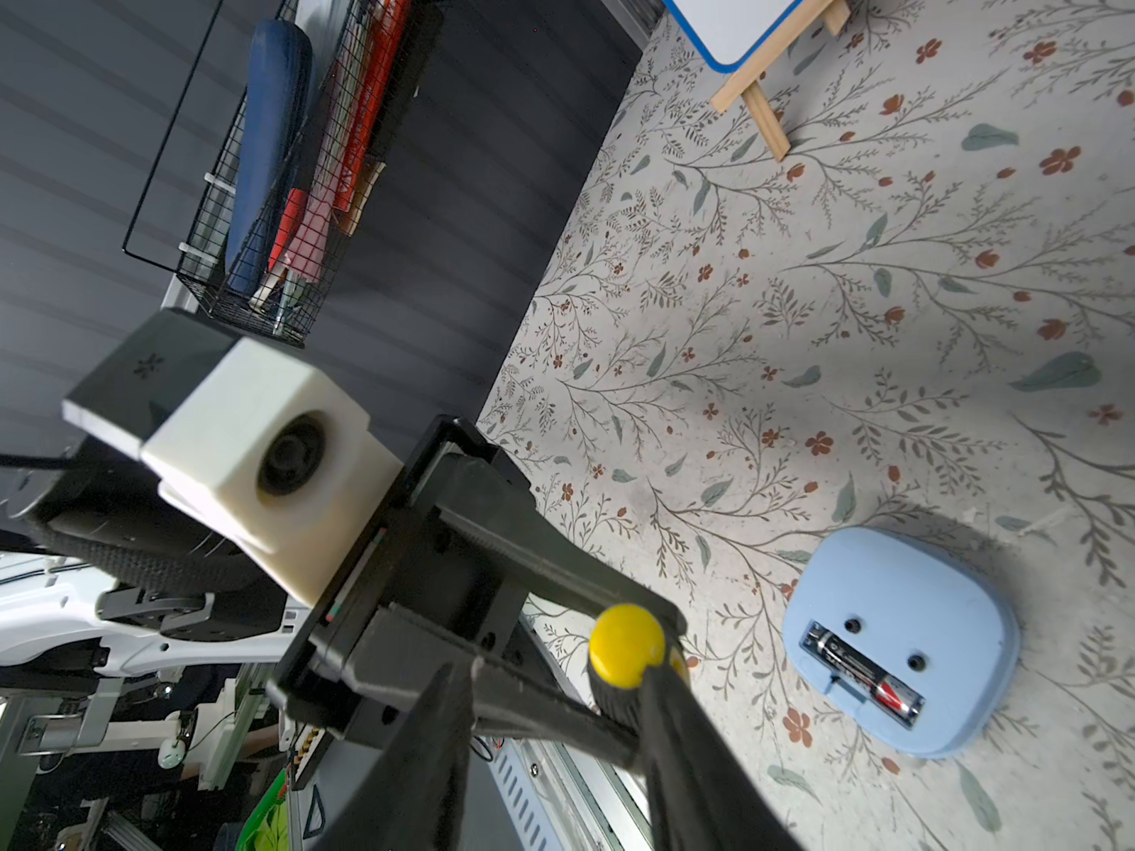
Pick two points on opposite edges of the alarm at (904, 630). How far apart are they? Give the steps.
Physical span ~ 9.2 cm
Opposite edges: (847, 713), (954, 560)
Apparent span = sqrt((954 - 847)**2 + (713 - 560)**2) = 187 px
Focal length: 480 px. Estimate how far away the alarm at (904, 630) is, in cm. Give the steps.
Distance = focal length * physical span / apparent span = 480 * 9.2 / 187 = 23.6 cm
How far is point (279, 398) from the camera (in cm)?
10.0
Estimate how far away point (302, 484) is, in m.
0.11
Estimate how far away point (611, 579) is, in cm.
13.6
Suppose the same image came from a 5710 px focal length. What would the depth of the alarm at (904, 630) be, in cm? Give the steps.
Distance = focal length * physical span / apparent span = 5710 * 9.2 / 187 = 280.9 cm
